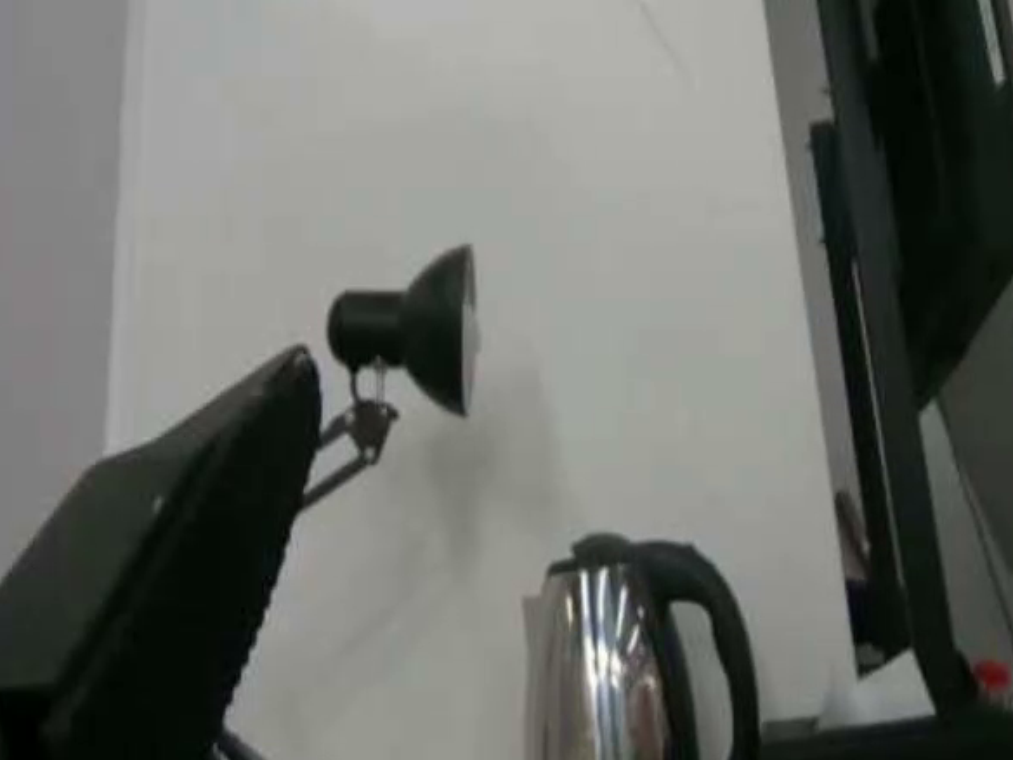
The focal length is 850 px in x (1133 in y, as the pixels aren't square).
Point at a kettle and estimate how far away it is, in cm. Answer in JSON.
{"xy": [628, 710], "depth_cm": 68.3}
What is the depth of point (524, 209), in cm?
89.3
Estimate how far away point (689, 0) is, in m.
0.881
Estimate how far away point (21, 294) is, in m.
0.894
